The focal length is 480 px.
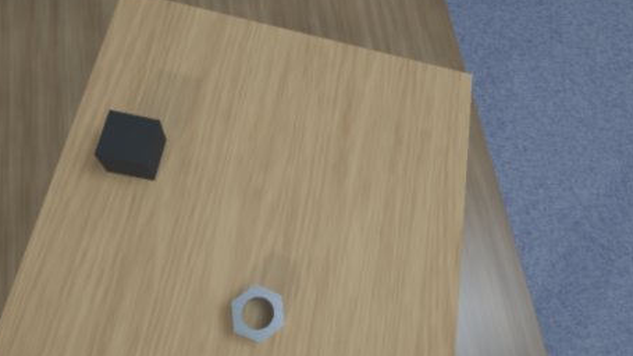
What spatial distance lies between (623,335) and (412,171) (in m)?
1.007

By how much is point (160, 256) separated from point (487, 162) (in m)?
0.263

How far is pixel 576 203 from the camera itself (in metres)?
1.170

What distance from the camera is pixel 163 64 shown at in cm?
37.9

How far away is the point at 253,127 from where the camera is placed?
1.224 feet

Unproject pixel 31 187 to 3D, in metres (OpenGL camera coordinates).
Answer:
(-0.192, -0.006, -0.335)

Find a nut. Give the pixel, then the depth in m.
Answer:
(258, 295), 0.316 m

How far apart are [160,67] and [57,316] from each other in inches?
7.46

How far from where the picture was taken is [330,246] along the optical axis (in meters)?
0.351

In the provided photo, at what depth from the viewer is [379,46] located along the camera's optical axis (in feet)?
1.363

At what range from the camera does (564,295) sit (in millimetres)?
1086

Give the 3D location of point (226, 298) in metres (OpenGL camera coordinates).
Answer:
(-0.061, -0.081, -0.329)

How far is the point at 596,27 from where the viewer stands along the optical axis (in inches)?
53.95

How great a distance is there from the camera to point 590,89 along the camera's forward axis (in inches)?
50.91

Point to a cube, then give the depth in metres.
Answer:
[131, 145], 0.320 metres

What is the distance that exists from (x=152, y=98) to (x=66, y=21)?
91mm
